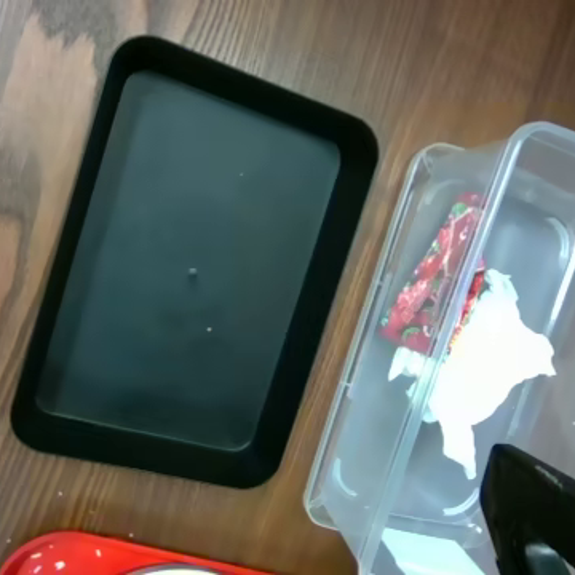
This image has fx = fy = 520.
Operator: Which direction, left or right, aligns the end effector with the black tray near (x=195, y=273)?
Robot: left
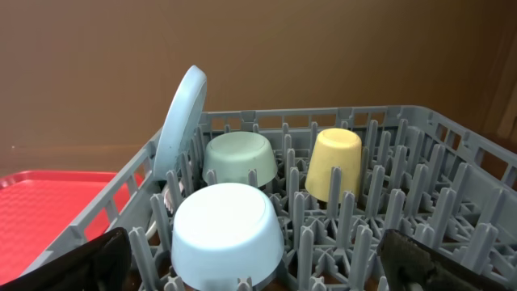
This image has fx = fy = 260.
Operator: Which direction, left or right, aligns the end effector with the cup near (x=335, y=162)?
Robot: right
